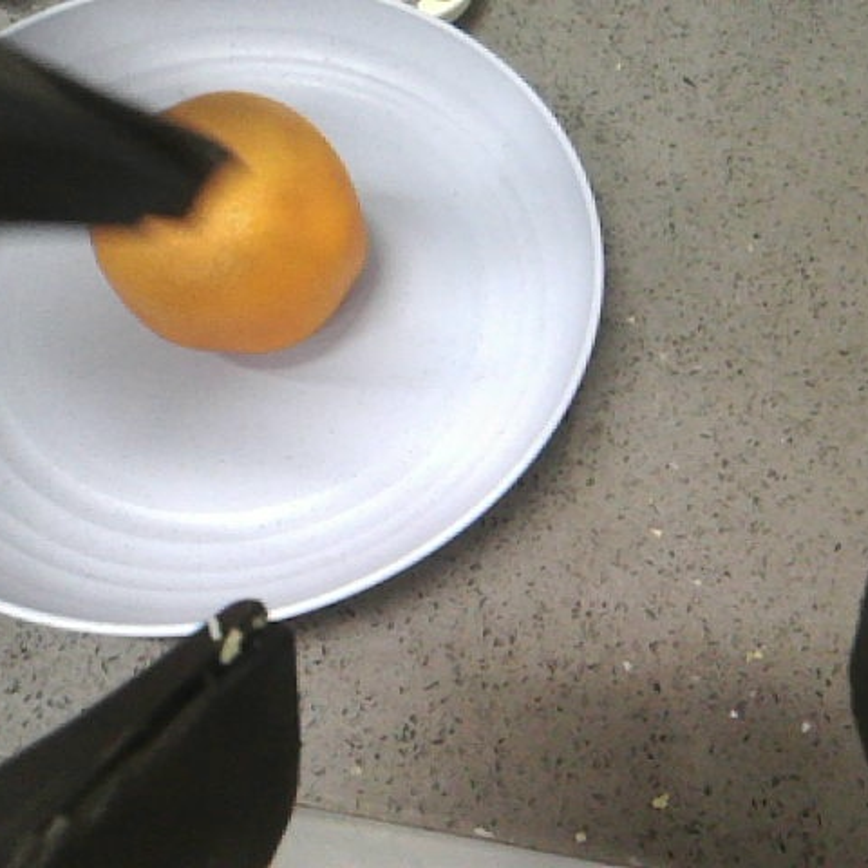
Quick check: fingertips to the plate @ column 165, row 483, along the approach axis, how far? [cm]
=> about 13.5 cm
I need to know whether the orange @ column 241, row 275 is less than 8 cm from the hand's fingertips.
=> no
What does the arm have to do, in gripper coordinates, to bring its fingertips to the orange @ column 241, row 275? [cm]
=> left: 8.4 cm, up: 2.3 cm and forward: 13.1 cm
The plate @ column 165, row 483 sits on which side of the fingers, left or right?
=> left
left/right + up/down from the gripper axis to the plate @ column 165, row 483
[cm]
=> left: 11.5 cm and down: 3.8 cm
